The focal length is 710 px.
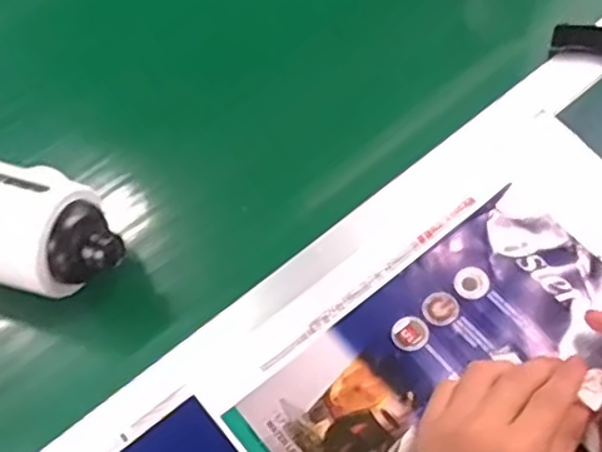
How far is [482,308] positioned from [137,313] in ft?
0.84

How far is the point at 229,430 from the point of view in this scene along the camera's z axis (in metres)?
0.45

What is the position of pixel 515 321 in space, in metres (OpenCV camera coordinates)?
(0.143, 0.064, 0.460)

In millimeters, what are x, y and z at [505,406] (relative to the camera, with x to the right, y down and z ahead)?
(109, 96, 363)

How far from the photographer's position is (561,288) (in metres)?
0.47

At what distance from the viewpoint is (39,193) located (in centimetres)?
47.3

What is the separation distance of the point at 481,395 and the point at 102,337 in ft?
0.96

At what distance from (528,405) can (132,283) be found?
30.8cm

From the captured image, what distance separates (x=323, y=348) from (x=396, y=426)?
72 millimetres

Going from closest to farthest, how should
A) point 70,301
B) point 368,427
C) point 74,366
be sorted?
point 368,427 < point 70,301 < point 74,366

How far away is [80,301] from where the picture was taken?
20.37 inches

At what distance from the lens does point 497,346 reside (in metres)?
0.45

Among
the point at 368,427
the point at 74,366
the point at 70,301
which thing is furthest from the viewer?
the point at 74,366

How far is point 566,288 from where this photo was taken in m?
0.47

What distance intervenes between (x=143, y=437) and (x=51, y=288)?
0.373 feet

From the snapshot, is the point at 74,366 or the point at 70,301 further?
the point at 74,366

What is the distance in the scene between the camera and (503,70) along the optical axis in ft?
3.05

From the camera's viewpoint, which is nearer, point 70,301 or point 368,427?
point 368,427

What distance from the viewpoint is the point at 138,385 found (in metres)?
0.48

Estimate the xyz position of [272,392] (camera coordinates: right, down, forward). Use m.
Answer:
(-0.018, 0.108, 0.457)

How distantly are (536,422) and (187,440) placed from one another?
220 millimetres

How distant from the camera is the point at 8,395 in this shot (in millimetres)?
553

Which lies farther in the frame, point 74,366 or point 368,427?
point 74,366
